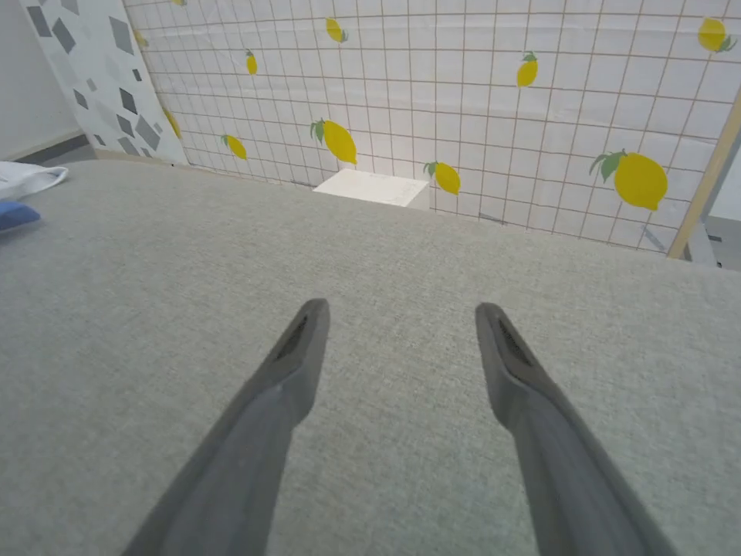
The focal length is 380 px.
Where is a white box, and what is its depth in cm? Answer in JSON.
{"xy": [355, 184], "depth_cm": 82.0}
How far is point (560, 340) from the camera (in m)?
0.16
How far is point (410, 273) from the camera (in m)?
0.20
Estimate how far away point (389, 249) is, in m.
0.22
